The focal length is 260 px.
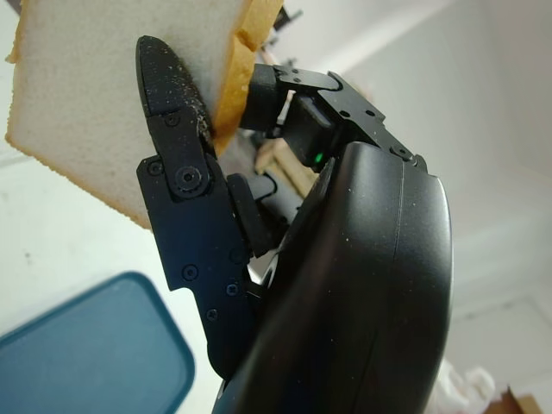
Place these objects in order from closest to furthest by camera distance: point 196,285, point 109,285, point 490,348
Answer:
1. point 196,285
2. point 109,285
3. point 490,348

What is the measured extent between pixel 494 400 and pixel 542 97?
2.502m

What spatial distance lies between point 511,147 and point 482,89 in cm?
63.9

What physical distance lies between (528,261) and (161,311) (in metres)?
3.580

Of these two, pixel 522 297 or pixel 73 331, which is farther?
pixel 522 297

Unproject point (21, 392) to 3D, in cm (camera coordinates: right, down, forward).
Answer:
(-19.8, 15.2, 19.8)

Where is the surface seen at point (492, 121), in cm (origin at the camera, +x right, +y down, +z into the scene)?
(208.8, -76.9, 238.8)

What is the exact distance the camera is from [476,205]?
261.9 centimetres

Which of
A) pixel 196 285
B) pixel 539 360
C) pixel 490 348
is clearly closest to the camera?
pixel 196 285

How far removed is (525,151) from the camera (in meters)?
2.380

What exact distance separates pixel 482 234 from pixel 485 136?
980 mm

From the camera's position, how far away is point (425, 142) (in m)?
2.468

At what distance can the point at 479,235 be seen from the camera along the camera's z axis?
265.5cm

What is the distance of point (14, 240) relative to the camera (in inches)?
9.67

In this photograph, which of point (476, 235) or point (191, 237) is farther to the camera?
point (476, 235)

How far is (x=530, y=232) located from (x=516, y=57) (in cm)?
165.3

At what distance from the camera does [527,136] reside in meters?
2.334

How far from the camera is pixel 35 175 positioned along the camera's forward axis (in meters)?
0.290

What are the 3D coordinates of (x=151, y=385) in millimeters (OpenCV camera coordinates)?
(-133, 205, 291)

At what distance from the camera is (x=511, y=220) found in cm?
256.3

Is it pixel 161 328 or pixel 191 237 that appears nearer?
pixel 191 237

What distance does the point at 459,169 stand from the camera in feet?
8.375

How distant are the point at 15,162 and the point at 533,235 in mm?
3673
